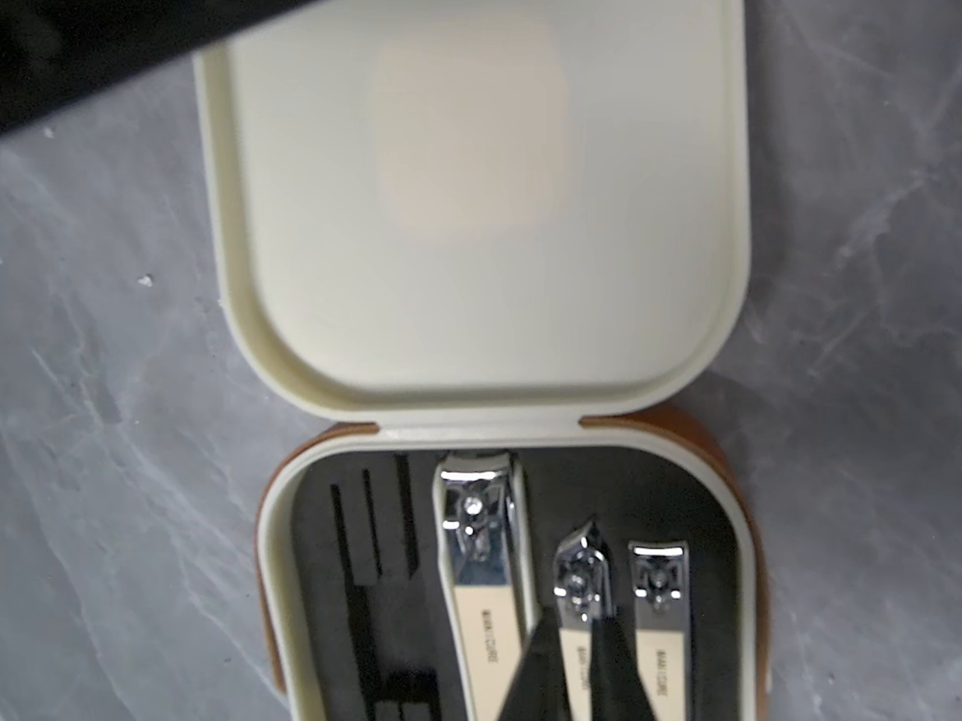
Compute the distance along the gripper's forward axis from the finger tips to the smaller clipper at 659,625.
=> 0.6 inches
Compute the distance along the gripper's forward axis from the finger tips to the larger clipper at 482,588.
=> 0.9 inches
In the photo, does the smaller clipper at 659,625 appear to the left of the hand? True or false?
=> false
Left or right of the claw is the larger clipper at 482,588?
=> left
